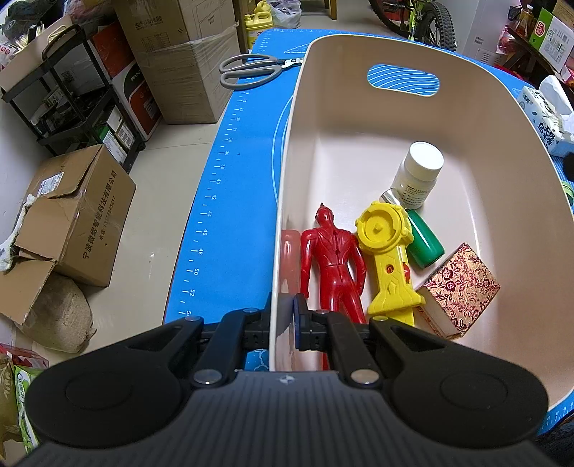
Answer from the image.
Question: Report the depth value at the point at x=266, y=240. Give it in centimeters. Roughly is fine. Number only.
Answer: 24

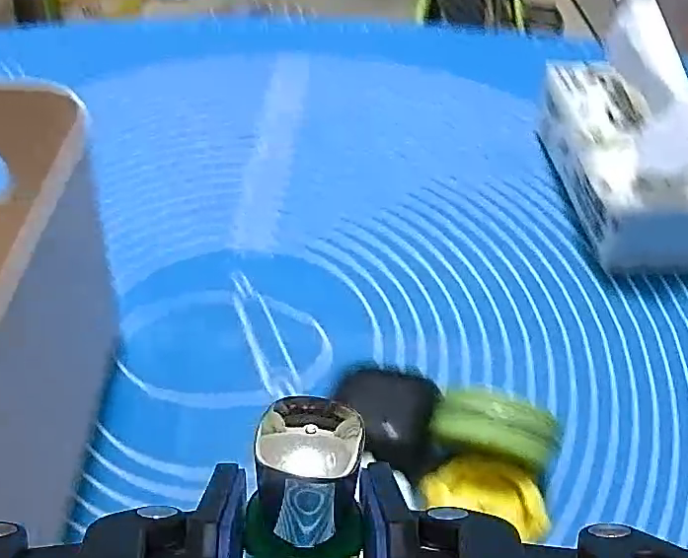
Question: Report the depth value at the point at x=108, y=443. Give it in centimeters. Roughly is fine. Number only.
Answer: 29

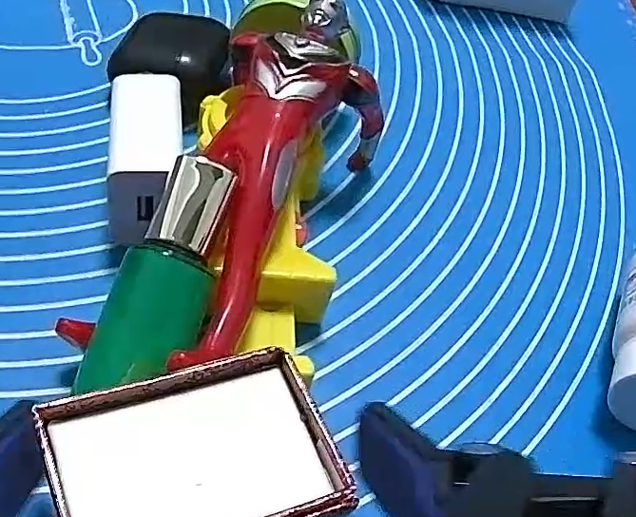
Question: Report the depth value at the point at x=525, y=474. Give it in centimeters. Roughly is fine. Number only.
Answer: 9

